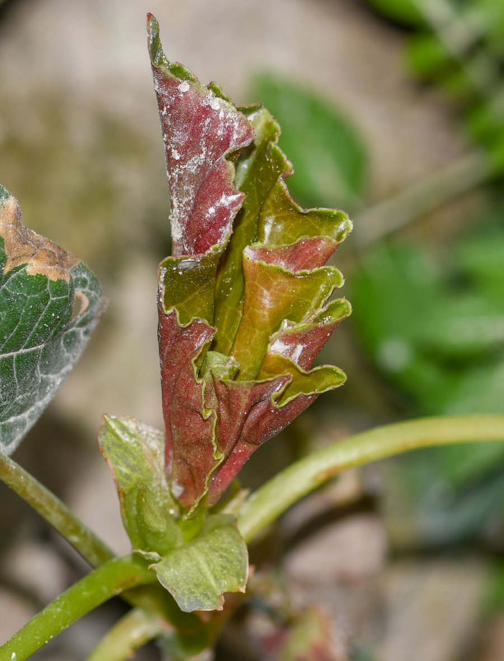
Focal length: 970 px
(1) camera to the unfurling leaf at x=224, y=333 distance pls
Options: 13 cm | 9 cm
Solution: 9 cm
(2) Could you estimate how far pixel x=196, y=139 is from the camera?
Options: 8 cm | 4 cm
Solution: 8 cm
(3) In three-dimensional space, how far apart are the unfurling leaf at x=224, y=333 and pixel x=35, y=357? Round it.
Solution: 2 cm
(4) depth from camera for pixel x=35, y=357
Options: 9 cm | 17 cm | 34 cm
Solution: 9 cm
